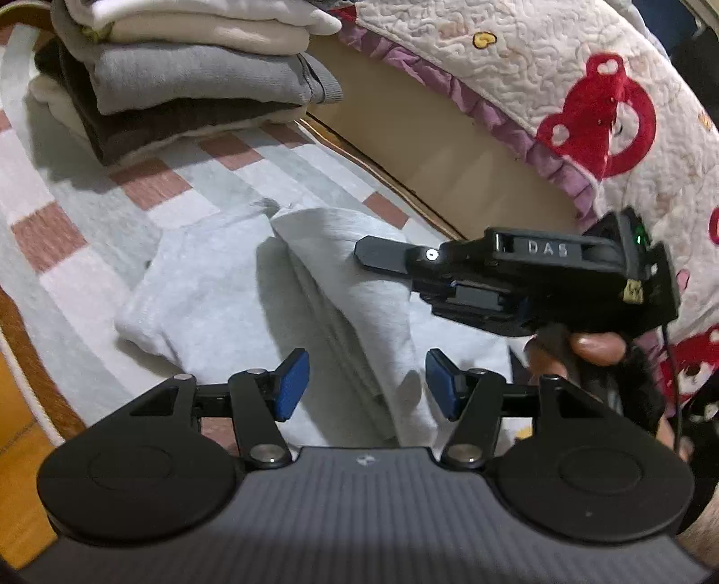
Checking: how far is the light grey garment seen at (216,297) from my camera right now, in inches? 9.5 in
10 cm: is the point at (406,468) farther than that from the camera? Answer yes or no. No
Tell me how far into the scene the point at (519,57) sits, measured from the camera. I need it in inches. 16.4 in
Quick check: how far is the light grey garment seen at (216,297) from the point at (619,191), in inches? 24.9 in
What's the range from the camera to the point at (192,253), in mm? 240 mm
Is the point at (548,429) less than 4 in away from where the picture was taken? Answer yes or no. Yes
